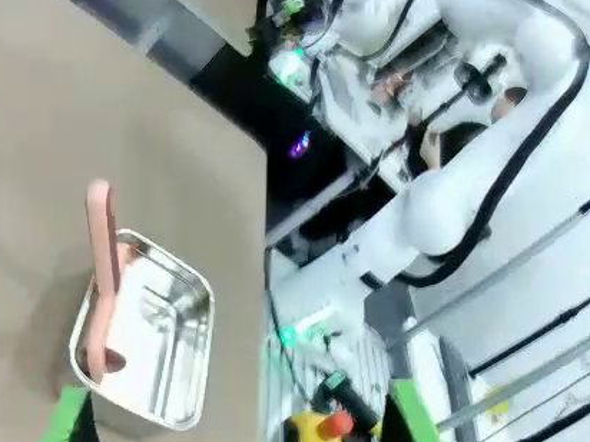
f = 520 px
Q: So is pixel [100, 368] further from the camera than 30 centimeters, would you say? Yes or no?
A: Yes.
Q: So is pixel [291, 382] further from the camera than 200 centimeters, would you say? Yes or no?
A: No.
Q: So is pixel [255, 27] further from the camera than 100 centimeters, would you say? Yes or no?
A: Yes.
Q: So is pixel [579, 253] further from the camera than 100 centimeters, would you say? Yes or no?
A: Yes.
